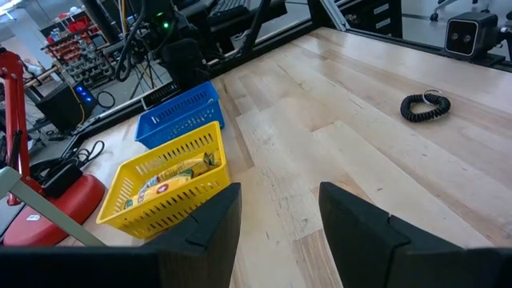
If this photo were placed immediately to the right of another photo, would the yellow basket at (150, 217) be closer to the join than to this photo's outer edge? Format: JSON
=> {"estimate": "yes"}
To reach the yellow basket at (150, 217) from the image centre, should the gripper move away from or towards the image's left edge? Format: JSON
=> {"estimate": "towards"}
